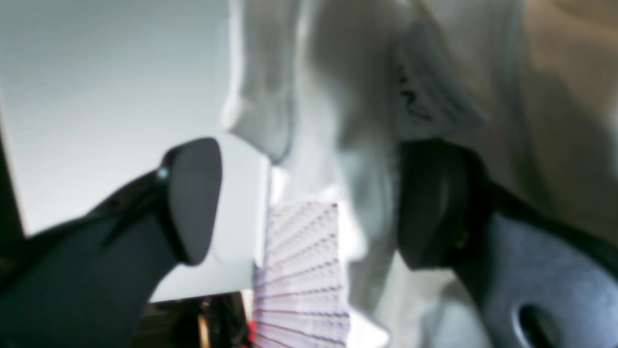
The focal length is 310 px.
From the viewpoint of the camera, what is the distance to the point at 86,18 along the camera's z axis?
31.4 centimetres

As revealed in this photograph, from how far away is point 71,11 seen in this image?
0.31 metres

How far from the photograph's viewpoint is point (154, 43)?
0.33 m

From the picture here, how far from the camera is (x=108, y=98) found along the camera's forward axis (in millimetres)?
332

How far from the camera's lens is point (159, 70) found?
1.091 feet

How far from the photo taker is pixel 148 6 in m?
0.32
